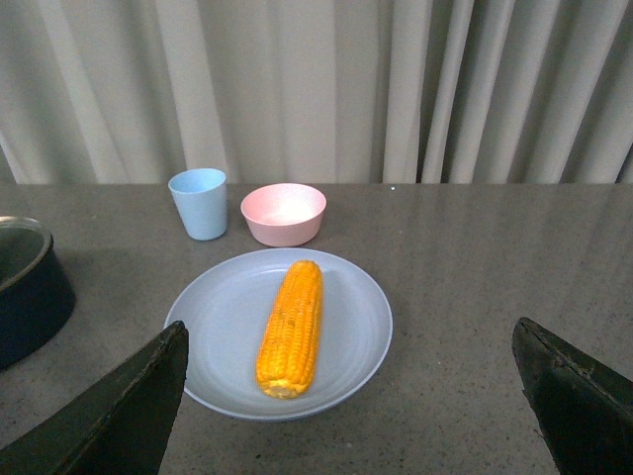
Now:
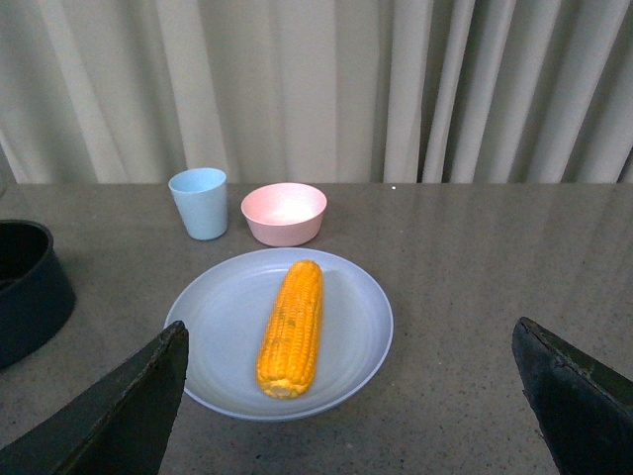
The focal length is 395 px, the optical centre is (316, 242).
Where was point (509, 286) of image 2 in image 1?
[508, 286]
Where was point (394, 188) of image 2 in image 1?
[393, 188]
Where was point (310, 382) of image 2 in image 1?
[309, 382]
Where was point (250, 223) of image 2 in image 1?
[250, 223]
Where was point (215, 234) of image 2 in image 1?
[214, 234]
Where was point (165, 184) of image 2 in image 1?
[165, 185]
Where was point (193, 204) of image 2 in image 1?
[192, 204]
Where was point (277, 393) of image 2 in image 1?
[277, 393]
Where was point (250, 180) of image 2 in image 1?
[250, 181]
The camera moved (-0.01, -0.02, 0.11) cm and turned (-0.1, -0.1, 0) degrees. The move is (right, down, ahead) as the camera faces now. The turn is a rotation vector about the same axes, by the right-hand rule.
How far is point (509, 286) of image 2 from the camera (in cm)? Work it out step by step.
Match in image 1: (508, 286)
Lens distortion: small
Corrected for the turn = (508, 286) rotated by (0.1, 0.1, 0) degrees = (509, 285)
Parallax in y = 285 - 286 = -1 px, too small to triangulate
Depth by eye ≈ 47.2 cm
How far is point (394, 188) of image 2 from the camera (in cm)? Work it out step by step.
Match in image 1: (393, 188)
Lens distortion: small
Corrected for the turn = (393, 188) rotated by (0.1, 0.1, 0) degrees = (394, 187)
Parallax in y = 187 - 188 = -1 px, too small to triangulate
Depth by eye ≈ 70.1 cm
